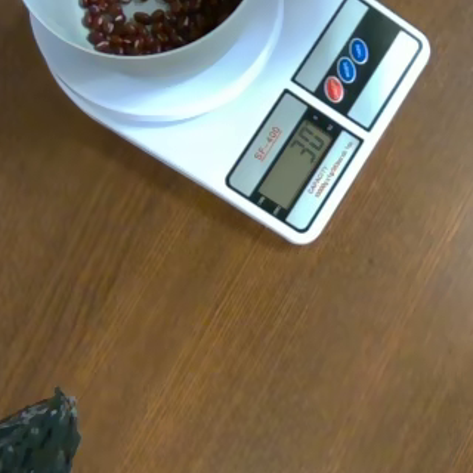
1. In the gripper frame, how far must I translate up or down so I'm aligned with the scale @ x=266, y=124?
Nudge it 21mm up.
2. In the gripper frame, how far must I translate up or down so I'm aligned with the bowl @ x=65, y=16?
Nudge it 78mm up.
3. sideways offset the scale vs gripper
Something like 24mm to the left.
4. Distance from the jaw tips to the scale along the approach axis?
215mm more.
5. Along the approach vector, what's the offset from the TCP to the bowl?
208mm along the approach axis.
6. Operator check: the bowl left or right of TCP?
Going by the photo, left.
